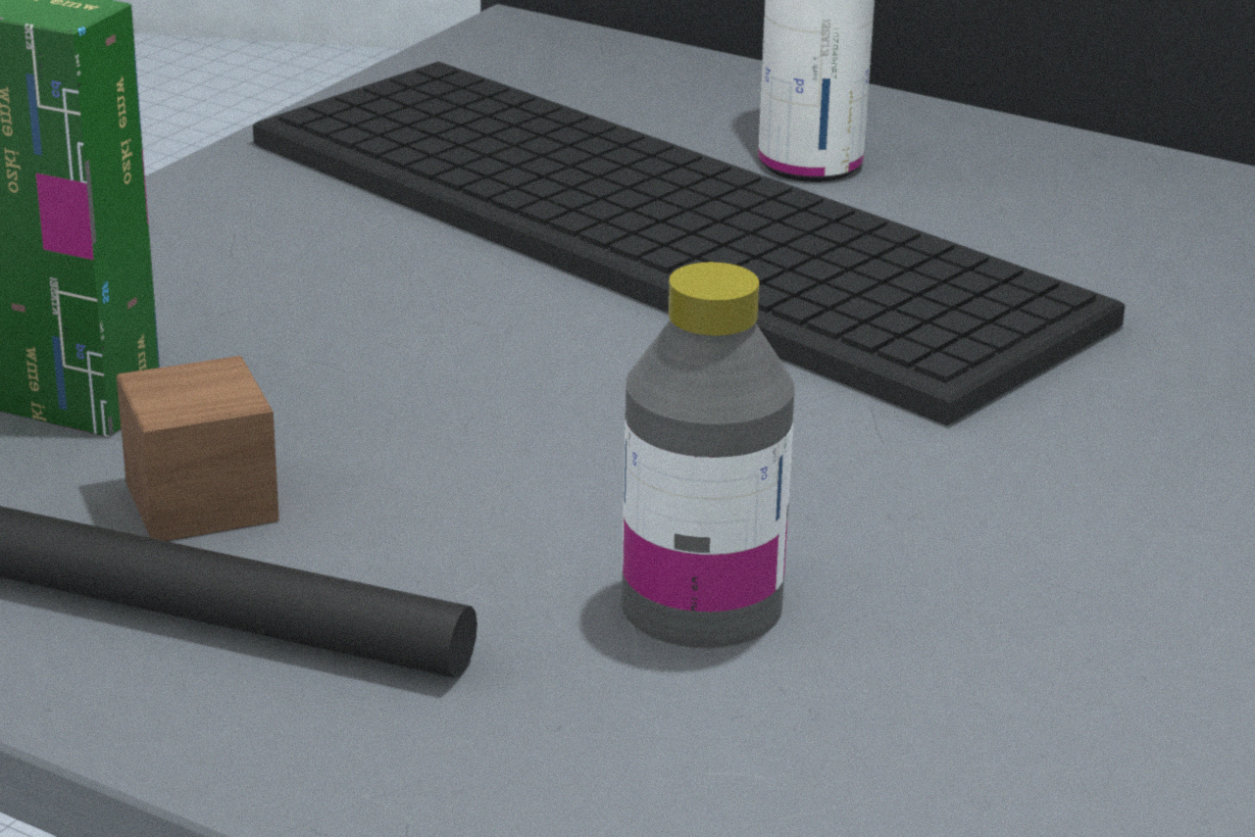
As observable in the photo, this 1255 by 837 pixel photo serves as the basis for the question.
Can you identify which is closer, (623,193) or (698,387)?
(698,387)

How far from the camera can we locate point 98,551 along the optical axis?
876 millimetres

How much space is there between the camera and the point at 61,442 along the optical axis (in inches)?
39.11

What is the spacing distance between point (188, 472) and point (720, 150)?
17.59 inches

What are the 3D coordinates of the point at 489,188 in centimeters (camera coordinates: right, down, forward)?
(-6.5, -10.9, 118.7)

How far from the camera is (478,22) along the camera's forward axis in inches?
57.06

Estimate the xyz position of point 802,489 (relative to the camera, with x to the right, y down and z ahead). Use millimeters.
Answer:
(68, 28, 971)

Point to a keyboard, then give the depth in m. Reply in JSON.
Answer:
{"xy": [695, 207], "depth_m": 1.175}

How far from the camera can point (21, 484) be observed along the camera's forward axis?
3.160 feet

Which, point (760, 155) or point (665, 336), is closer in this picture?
point (665, 336)

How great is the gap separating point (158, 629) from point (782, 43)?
19.22 inches

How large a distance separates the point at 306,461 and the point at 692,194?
283 millimetres

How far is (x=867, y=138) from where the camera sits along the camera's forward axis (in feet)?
4.260

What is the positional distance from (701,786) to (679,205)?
43.2 cm

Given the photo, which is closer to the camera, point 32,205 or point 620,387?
point 32,205

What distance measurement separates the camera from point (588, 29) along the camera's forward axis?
56.73 inches

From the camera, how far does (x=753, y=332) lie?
0.839m

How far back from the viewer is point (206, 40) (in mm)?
3601
